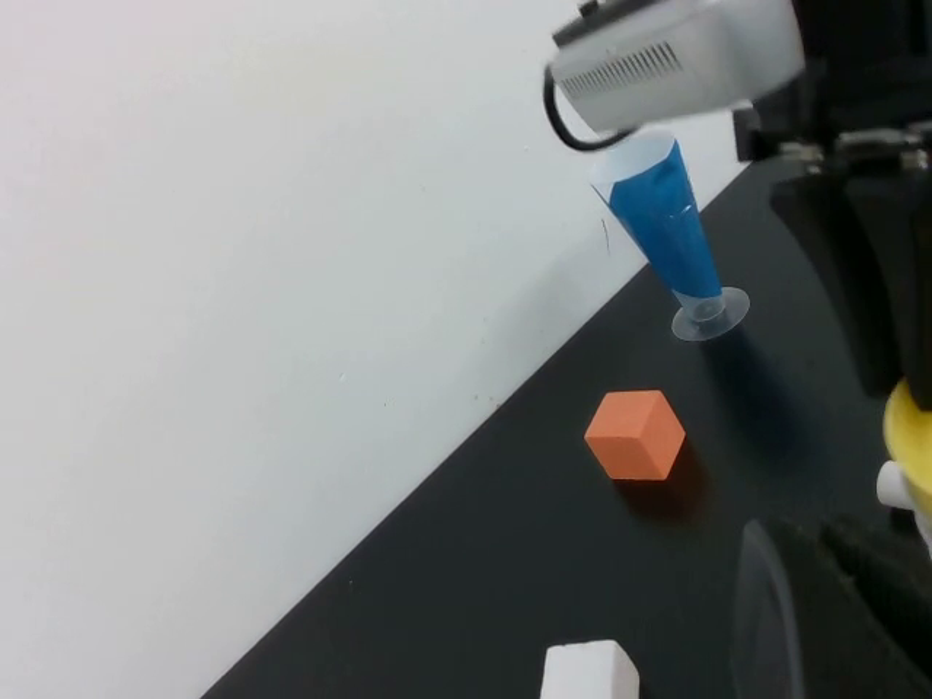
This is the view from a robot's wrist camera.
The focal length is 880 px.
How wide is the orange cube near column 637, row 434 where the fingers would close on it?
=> 6.2cm.
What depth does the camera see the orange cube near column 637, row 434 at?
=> 49.9cm.
